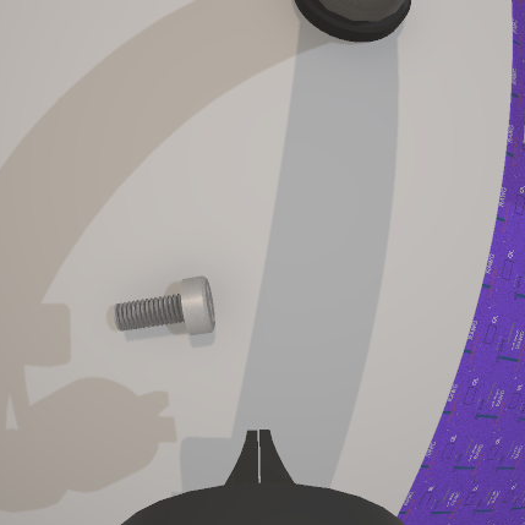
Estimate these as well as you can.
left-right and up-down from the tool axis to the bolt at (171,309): left 55 mm; up 33 mm
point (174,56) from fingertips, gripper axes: left 60 mm; up 212 mm; forward 130 mm
